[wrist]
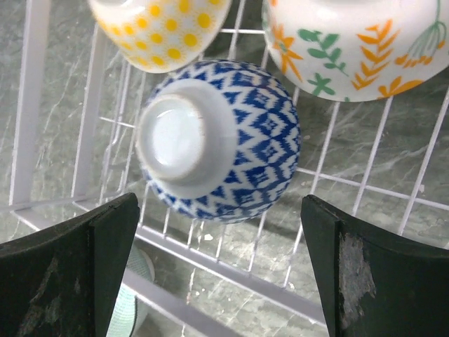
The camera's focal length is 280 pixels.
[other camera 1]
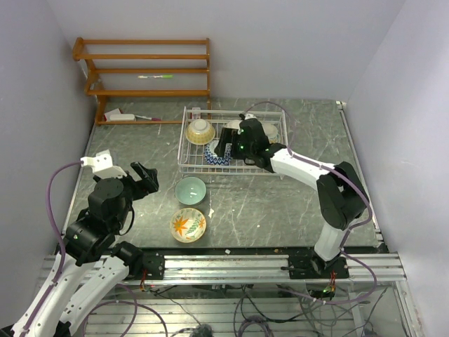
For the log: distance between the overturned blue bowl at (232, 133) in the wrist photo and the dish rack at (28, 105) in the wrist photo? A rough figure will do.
173 mm.

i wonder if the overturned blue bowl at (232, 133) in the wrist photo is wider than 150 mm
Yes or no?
No.

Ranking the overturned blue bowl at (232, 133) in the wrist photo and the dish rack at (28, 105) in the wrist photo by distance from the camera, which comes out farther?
The dish rack.

